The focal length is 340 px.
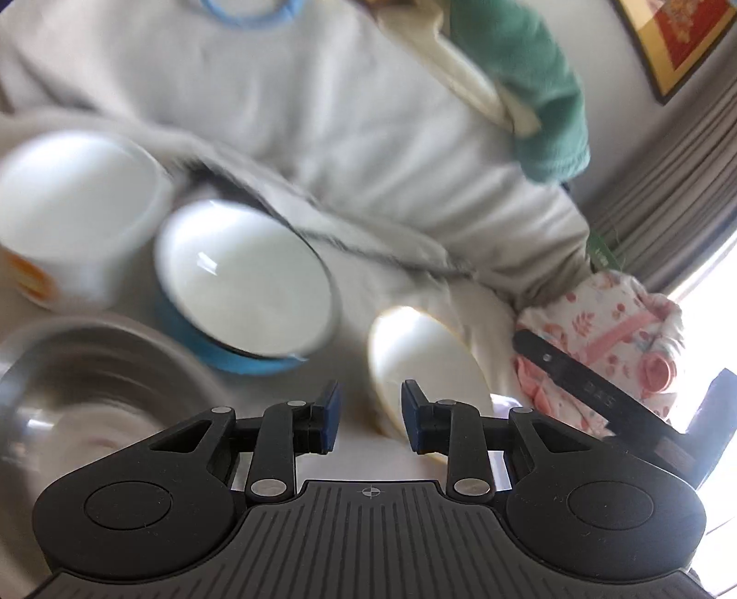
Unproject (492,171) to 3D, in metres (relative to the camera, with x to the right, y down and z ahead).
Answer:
(0.206, -0.223, 0.530)

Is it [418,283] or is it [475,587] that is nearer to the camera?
[475,587]

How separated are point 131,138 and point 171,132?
0.176 ft

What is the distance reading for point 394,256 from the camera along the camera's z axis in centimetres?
50.0

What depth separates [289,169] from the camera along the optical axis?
431 mm

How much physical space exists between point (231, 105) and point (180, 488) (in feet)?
1.370

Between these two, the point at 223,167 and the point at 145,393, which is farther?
the point at 223,167

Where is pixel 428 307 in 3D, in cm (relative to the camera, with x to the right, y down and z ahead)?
(7.9, 0.6, 47.5)

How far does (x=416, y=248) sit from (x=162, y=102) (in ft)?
1.432

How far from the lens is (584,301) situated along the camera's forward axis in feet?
2.077

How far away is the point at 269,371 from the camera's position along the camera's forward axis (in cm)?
20.9

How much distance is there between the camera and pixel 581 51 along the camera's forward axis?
0.564 m

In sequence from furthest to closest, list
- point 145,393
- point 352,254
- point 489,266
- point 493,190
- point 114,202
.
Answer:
point 489,266
point 493,190
point 352,254
point 114,202
point 145,393

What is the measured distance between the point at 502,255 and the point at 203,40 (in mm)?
654

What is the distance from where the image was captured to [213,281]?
27.0cm

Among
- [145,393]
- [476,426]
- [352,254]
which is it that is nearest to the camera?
[476,426]

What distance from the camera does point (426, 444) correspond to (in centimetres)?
10.1

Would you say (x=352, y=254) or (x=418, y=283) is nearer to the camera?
(x=352, y=254)

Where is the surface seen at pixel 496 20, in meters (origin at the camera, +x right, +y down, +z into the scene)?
(0.151, -0.339, 0.287)

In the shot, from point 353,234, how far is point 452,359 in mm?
233

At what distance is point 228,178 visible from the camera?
322 mm

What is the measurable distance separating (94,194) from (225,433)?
0.246 metres

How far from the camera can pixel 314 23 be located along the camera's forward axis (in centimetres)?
29.7
